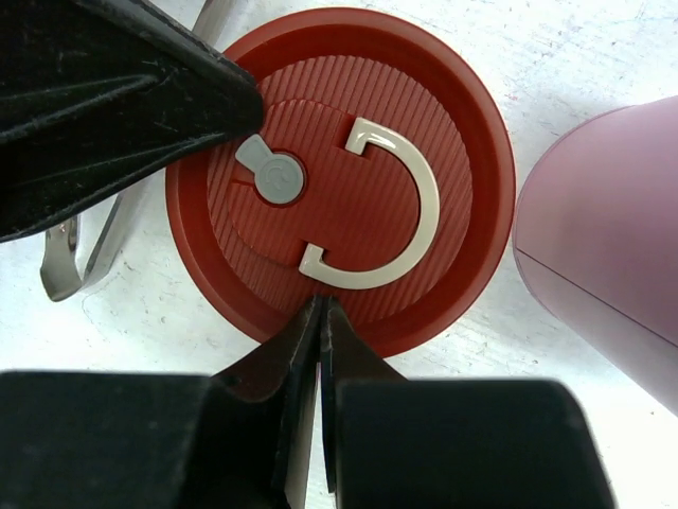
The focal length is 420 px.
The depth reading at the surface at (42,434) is 3.2 centimeters.
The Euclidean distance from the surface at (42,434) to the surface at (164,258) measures 19.6 centimeters.
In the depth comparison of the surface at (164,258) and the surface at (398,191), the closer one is the surface at (398,191).
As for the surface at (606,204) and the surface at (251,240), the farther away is the surface at (251,240).
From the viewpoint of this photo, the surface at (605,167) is 12.9 centimeters away.
